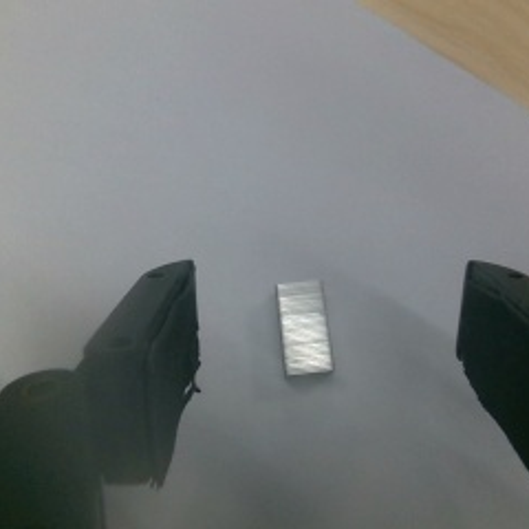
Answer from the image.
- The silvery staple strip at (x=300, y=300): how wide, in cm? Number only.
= 1.1
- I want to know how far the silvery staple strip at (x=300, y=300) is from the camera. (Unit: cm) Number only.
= 12.6
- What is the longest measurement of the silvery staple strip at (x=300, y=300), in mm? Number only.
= 24
